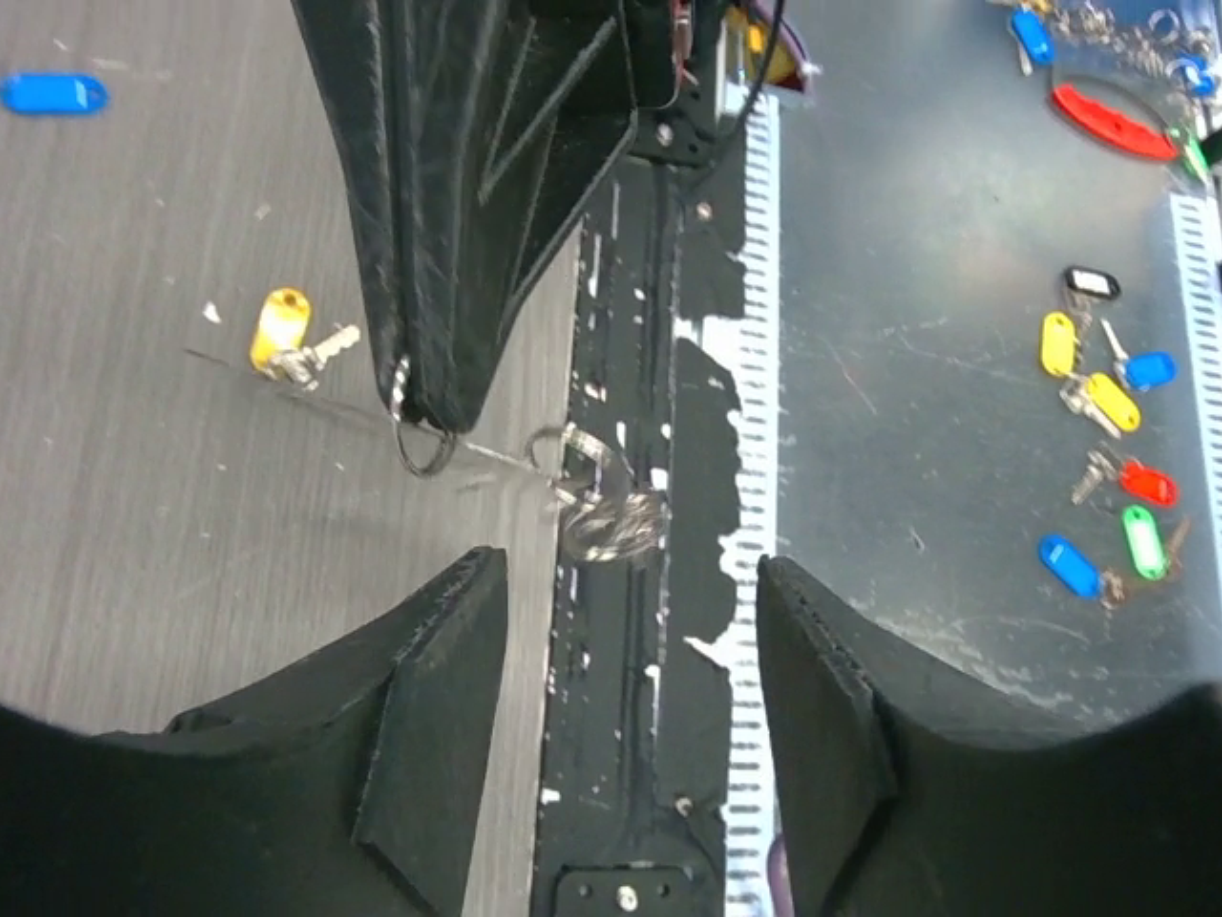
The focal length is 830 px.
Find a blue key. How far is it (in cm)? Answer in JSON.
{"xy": [1066, 562], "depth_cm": 53.1}
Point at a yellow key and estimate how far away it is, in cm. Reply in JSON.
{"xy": [1104, 392], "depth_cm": 57.4}
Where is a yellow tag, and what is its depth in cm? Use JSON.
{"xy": [1060, 342], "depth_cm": 57.4}
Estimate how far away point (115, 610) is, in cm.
38.5
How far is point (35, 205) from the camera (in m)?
0.42
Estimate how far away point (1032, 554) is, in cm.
53.0
